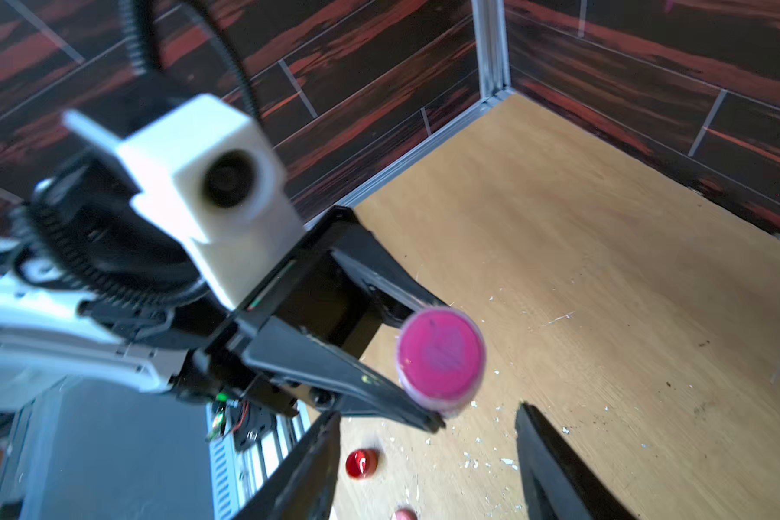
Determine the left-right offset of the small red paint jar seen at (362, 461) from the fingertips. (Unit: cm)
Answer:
8.3cm to the left
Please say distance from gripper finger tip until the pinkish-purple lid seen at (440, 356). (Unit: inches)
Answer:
0.8in
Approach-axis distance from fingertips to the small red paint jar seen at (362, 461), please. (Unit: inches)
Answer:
7.0in
